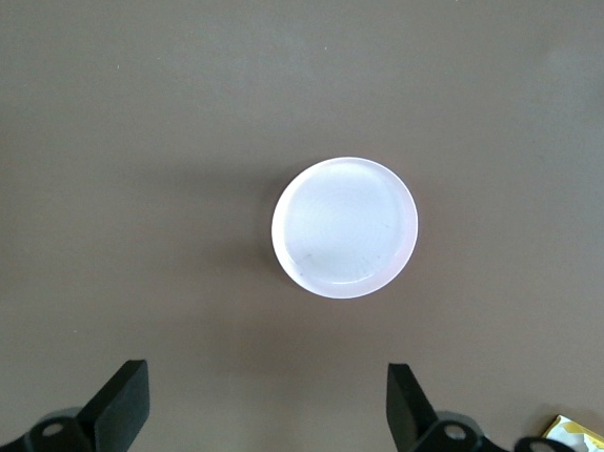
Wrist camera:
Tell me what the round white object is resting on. A plain greyish-brown surface
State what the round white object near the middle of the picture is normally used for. It is normally used for holding or serving food.
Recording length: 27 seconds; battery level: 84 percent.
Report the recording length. The recording length is 27 seconds.
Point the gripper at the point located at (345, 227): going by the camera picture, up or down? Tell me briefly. Up in the wrist-cam view.
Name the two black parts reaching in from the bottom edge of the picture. Gripper fingers
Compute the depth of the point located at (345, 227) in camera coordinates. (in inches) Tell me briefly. It's 20.8 inches away.
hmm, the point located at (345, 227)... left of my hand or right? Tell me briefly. From what I can see, right.
